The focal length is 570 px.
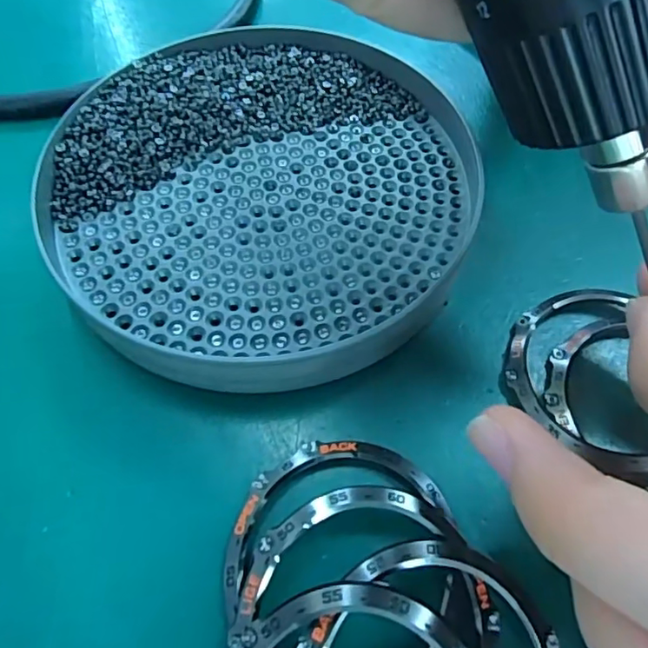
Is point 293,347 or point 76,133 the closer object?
point 293,347

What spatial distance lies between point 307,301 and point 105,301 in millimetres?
48

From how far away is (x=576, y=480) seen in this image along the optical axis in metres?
0.085

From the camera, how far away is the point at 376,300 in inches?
5.55

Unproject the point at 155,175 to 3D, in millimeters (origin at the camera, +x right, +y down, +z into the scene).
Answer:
(-47, -42, 158)

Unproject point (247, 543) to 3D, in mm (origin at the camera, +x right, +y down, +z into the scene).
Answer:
(-15, 42, 119)

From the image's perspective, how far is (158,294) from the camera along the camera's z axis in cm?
14.3

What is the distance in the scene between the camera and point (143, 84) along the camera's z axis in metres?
0.163

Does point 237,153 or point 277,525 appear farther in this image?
point 237,153

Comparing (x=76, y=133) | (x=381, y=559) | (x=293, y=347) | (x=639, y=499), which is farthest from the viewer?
(x=76, y=133)

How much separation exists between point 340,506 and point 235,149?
103 millimetres

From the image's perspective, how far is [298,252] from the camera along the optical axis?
148 millimetres

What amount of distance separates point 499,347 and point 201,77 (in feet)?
0.386

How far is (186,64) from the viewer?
16.8cm

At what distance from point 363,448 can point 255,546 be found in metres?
0.029

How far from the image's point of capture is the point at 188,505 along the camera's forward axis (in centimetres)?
13.3

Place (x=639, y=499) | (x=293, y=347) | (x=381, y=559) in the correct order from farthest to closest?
(x=293, y=347) → (x=381, y=559) → (x=639, y=499)

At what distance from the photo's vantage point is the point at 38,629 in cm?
12.4

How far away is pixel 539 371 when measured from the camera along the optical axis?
0.141 m

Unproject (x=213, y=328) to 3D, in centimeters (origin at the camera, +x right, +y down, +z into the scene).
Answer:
(-2.6, 0.0, 13.9)

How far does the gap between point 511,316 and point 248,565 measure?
0.276 ft

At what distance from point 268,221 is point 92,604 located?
93 millimetres

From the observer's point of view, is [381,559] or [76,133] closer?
[381,559]
